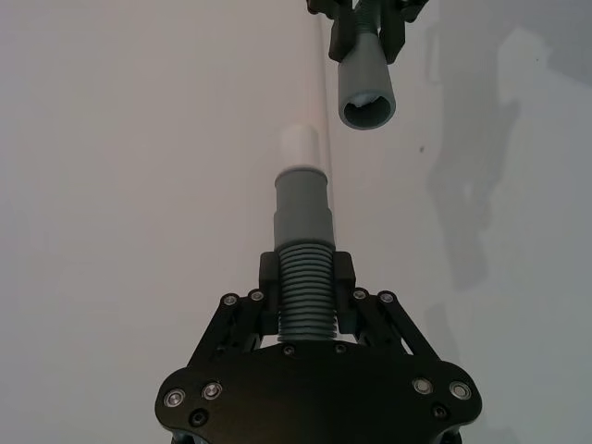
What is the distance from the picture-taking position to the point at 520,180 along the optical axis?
26.5 centimetres

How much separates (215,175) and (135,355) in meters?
0.201

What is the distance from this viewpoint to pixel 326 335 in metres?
0.143

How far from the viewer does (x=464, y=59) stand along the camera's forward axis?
0.320 m

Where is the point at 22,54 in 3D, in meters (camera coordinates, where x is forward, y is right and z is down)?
(0.437, -0.330, -0.205)

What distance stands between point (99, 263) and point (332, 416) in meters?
0.366

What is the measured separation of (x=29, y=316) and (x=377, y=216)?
378 mm

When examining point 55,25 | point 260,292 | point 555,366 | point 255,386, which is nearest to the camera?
point 255,386

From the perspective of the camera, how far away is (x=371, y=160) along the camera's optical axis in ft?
1.163

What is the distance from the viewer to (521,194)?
0.861 feet

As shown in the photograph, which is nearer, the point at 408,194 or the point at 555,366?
the point at 555,366

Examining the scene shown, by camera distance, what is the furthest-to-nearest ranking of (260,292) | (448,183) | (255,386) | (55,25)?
(55,25) > (448,183) > (260,292) > (255,386)

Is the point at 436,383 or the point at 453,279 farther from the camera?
the point at 453,279

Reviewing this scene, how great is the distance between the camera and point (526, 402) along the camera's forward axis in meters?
0.231

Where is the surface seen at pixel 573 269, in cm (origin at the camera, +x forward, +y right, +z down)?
(22.4, 17.3, 2.8)

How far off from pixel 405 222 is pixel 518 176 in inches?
3.68

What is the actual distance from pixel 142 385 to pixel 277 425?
0.322 meters

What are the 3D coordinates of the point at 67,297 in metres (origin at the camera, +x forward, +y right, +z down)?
(0.387, -0.243, 0.079)

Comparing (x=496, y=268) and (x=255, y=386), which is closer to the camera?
(x=255, y=386)

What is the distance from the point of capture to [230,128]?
1.281ft

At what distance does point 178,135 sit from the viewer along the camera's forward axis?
1.304 feet

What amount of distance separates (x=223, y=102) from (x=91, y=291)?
0.815 ft

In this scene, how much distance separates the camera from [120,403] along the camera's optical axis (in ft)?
1.175
